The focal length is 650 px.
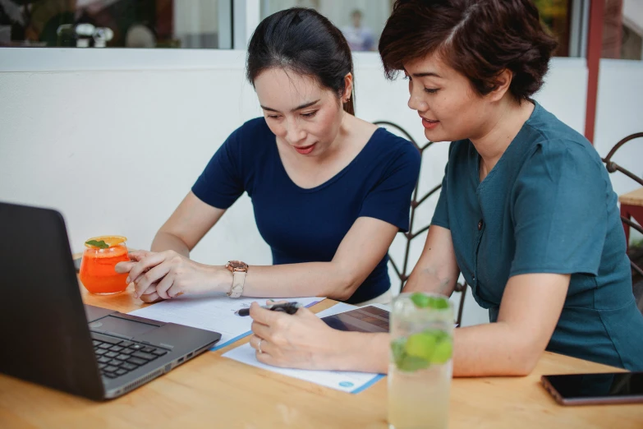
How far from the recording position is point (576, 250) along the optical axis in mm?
1002

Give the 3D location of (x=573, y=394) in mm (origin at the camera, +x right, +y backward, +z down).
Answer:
(339, -870, 242)

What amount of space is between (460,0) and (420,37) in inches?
3.6

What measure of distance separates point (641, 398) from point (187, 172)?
1522mm

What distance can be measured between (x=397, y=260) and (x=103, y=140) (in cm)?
153

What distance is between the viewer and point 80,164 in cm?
177

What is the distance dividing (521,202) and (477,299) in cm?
33

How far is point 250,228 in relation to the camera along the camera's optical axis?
7.61 ft

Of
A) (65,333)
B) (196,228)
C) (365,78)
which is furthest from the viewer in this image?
(365,78)

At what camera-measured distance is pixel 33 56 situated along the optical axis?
5.49ft

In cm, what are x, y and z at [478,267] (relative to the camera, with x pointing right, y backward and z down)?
(31, -128, 10)

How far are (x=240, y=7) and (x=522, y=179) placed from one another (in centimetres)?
150

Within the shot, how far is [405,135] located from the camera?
2.66m

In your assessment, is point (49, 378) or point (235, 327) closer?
point (49, 378)

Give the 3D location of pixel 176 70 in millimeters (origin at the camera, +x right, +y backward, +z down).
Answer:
(-443, -1970, -440)

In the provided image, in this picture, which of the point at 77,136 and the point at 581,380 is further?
the point at 77,136

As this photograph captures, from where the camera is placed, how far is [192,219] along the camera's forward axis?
1.72m

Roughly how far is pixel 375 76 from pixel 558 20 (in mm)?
2014

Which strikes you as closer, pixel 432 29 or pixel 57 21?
pixel 432 29

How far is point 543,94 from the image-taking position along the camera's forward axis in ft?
11.9

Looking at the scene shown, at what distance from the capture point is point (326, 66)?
1.47 metres

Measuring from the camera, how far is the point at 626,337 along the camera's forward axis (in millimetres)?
1208

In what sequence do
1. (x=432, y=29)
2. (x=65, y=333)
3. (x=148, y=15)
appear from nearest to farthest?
(x=65, y=333)
(x=432, y=29)
(x=148, y=15)
